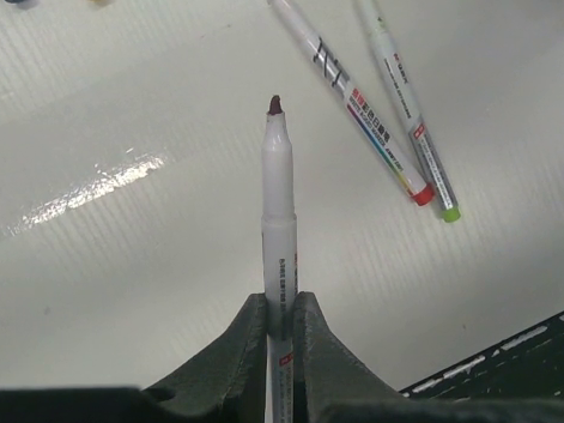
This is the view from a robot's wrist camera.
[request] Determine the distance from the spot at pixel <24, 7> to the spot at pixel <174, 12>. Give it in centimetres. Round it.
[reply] 7 cm.
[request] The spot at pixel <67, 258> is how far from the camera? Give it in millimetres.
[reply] 232 mm.
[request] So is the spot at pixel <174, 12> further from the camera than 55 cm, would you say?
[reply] No.
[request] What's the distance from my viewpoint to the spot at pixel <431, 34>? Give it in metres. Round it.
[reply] 0.23 m.
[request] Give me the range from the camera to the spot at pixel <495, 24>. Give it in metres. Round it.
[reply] 0.23 m.
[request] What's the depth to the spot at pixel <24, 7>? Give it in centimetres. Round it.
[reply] 22 cm.
